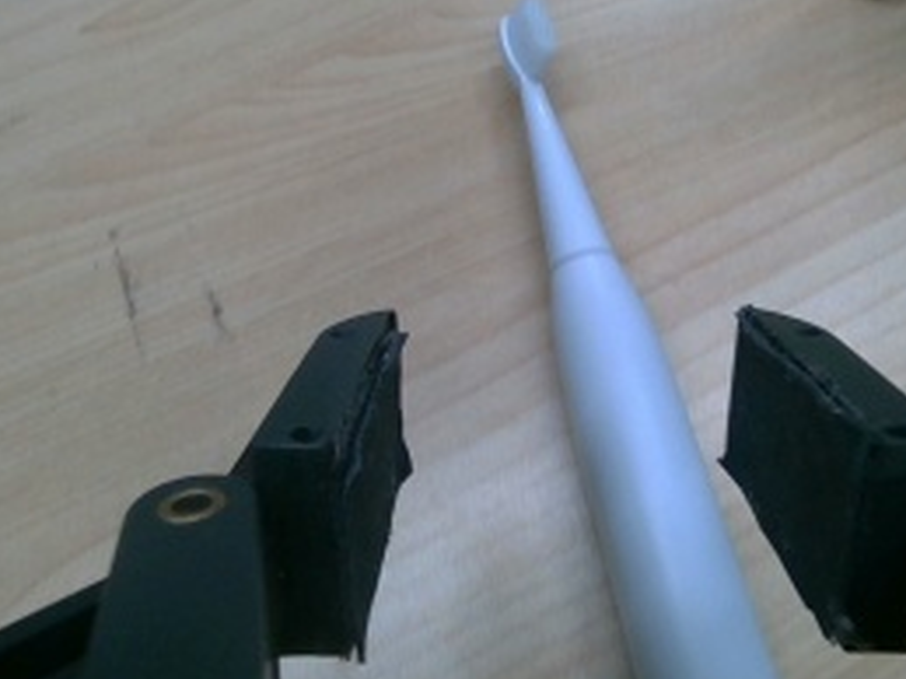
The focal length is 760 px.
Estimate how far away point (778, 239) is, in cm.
19.2
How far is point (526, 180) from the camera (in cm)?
20.5
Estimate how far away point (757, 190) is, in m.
0.20
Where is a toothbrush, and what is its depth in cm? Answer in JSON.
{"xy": [697, 652], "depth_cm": 13.8}
